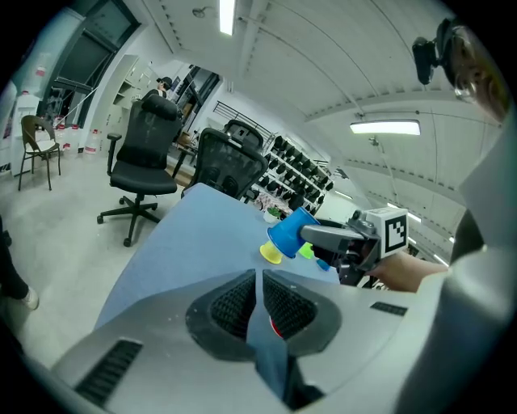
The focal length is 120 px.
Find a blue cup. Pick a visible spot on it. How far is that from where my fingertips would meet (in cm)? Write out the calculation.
Where the fingertips would meet: pixel (265, 265), depth ≈ 11.0 cm
Blue cup: pixel (284, 234), depth ≈ 19.0 cm
Forward = object depth − fingertip depth = 19.0 − 11.0 = 8.0 cm
Right of the fingertips ≈ 3.6 cm
Down from the fingertips ≈ -1.2 cm
Straight-line distance = √(forward² + right² + down²) = √(8.0² + 3.6² + (-1.2)²) = 8.9 cm
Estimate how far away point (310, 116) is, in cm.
244.4
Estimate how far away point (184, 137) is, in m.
4.483
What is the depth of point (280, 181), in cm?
266.2
